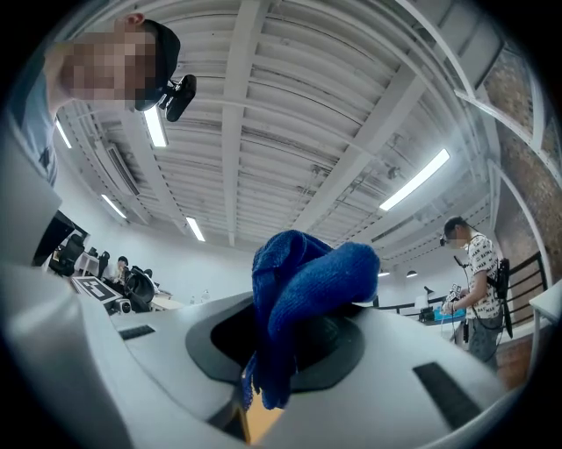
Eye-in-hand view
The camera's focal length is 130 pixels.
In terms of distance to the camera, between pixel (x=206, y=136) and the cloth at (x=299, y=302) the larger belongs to pixel (x=206, y=136).
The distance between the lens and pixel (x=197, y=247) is 3.55m.
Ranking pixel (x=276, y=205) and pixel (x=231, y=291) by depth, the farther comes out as pixel (x=231, y=291).
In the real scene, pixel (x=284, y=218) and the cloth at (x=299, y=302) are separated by 3.02m, point to point.
